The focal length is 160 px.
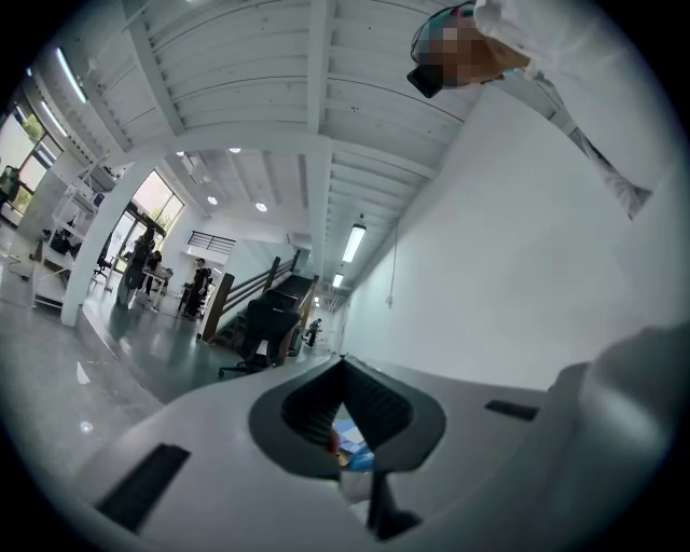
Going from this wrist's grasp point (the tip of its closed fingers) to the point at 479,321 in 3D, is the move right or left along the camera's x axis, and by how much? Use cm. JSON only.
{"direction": "right", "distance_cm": 65.0}

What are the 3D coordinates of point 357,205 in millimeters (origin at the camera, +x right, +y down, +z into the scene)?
(171, -1045, 2299)

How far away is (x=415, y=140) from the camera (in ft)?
4.00

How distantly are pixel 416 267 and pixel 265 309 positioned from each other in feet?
4.80

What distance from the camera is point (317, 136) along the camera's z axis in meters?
1.21

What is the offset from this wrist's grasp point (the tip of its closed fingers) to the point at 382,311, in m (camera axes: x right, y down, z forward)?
(0.494, 0.438, 2.081)

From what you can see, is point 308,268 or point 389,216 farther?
point 308,268

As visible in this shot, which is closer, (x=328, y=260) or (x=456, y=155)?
(x=456, y=155)

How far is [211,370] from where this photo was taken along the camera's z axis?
1343 mm

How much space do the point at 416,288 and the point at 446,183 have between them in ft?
3.22

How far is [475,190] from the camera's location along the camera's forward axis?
81.6 centimetres

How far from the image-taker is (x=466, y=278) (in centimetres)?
82.1

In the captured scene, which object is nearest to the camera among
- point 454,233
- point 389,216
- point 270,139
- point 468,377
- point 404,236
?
point 468,377

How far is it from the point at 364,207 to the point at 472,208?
1660 millimetres

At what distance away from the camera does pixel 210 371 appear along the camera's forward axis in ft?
4.30

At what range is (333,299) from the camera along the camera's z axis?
16.044ft

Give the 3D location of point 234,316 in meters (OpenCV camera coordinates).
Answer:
(-2.228, 0.820, 2.839)

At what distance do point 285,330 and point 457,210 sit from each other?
5.952 ft

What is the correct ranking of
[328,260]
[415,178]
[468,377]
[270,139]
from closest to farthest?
[468,377]
[270,139]
[415,178]
[328,260]

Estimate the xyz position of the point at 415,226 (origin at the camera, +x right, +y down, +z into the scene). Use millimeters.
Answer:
(792, -554, 1725)

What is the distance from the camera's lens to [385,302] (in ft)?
7.04

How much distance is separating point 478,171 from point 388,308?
5.418ft

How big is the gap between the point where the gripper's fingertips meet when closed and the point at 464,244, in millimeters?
1110

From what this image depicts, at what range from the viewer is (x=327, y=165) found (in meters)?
1.56

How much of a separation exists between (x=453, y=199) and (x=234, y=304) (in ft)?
11.85

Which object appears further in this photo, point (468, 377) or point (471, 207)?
point (471, 207)

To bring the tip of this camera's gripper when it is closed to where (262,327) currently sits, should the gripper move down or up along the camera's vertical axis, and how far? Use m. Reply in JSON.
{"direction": "down", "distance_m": 0.433}
